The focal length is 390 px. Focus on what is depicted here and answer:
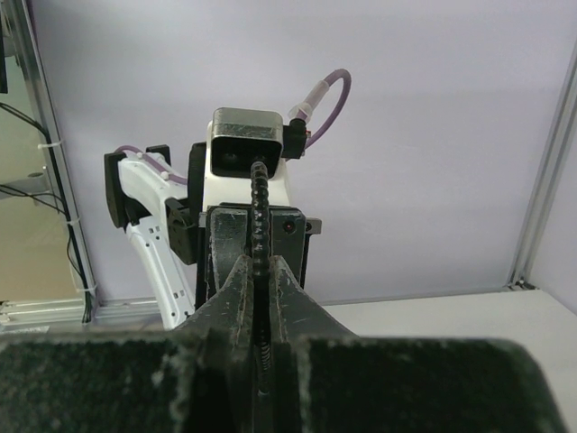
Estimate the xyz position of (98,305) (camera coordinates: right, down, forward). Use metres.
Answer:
(-0.426, 0.200, 0.843)

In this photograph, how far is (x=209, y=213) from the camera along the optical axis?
0.755 ft

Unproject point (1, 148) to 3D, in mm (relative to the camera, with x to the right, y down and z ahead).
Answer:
(-538, -128, 688)

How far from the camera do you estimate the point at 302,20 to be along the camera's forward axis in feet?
2.260

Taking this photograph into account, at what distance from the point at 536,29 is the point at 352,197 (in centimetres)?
46.4

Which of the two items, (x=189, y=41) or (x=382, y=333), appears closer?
(x=189, y=41)

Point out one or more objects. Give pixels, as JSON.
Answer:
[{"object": "cable", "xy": [261, 207]}]

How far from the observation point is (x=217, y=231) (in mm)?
227

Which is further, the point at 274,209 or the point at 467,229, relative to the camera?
the point at 467,229

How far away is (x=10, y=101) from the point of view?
0.651 m

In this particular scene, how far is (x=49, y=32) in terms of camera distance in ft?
2.073

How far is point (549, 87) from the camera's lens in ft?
2.665

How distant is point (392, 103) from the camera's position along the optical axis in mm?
779

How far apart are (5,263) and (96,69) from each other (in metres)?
0.600

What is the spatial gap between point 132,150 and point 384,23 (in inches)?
19.72

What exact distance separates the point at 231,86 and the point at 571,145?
0.717 meters

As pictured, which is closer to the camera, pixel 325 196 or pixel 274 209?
pixel 274 209

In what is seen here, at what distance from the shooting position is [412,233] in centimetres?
91.7
